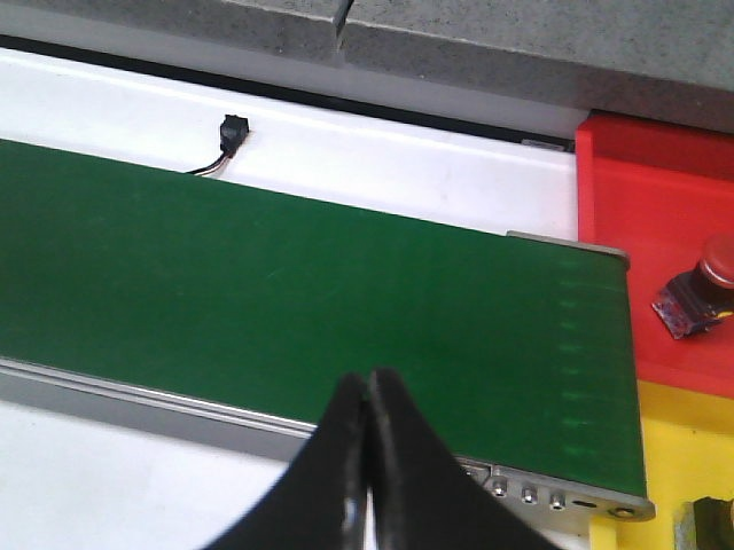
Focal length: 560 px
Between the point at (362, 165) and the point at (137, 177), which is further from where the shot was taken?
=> The point at (362, 165).
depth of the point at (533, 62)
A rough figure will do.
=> 0.45 metres.
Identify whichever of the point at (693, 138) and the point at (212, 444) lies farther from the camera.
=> The point at (693, 138).
